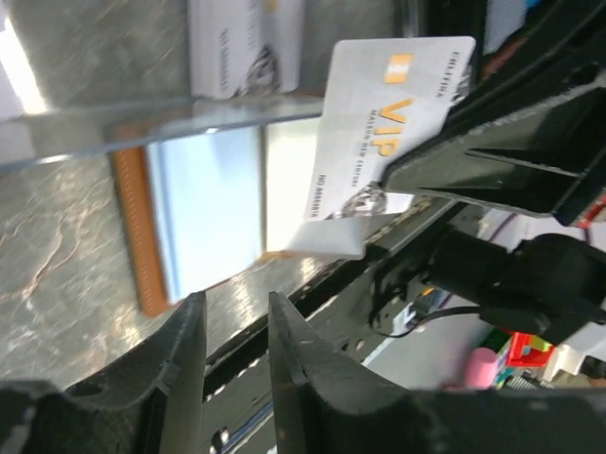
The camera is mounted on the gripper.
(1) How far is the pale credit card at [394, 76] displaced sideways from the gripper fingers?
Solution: right by 0.059 m
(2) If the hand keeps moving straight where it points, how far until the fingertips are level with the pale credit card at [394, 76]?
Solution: about 0.073 m
